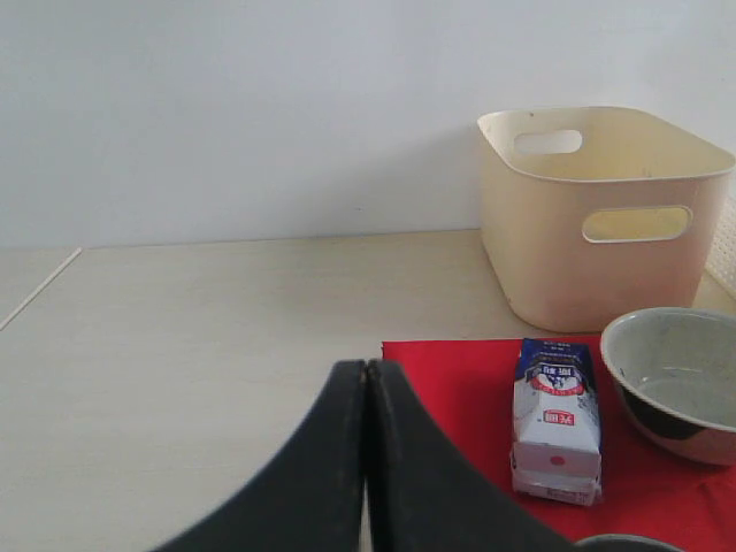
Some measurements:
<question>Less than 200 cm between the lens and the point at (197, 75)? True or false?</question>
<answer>True.</answer>
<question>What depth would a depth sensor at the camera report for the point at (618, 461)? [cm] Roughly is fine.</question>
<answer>Approx. 36 cm.</answer>
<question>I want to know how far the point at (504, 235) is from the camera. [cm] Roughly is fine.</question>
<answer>Approx. 55 cm.</answer>
